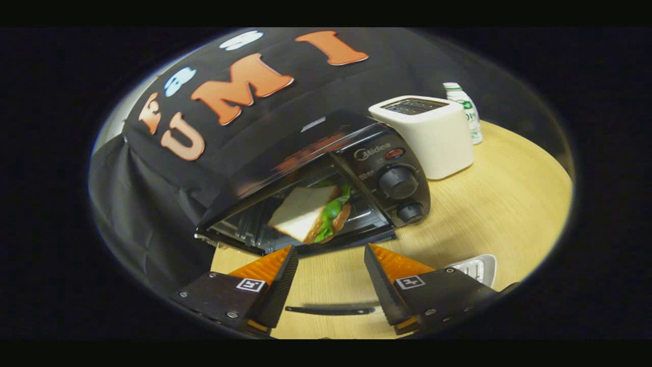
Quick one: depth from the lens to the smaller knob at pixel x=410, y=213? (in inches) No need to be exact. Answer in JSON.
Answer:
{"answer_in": 7}
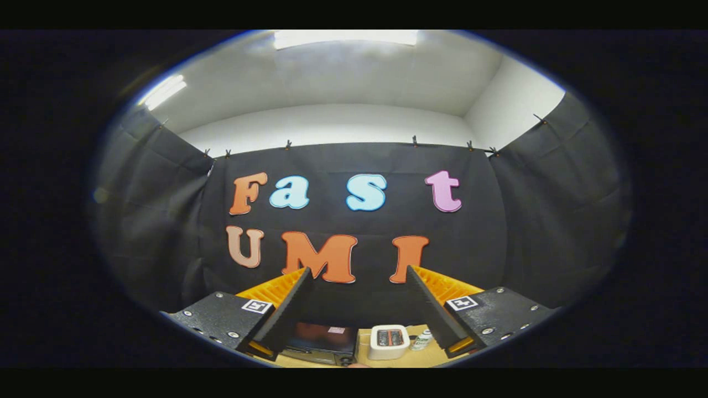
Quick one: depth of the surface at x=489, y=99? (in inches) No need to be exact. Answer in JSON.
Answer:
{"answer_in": 51}
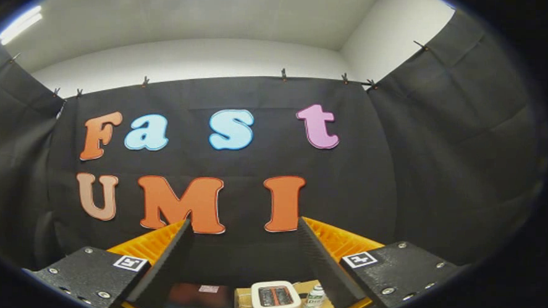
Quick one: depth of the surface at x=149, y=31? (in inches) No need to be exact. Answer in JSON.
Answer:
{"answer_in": 57}
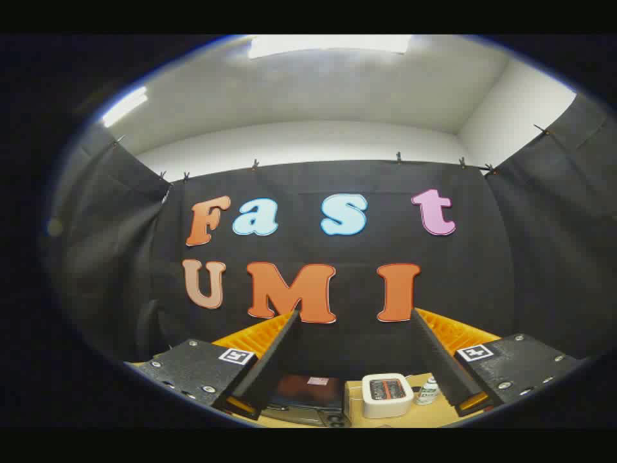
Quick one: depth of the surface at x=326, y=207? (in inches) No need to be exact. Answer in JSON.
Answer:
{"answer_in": 36}
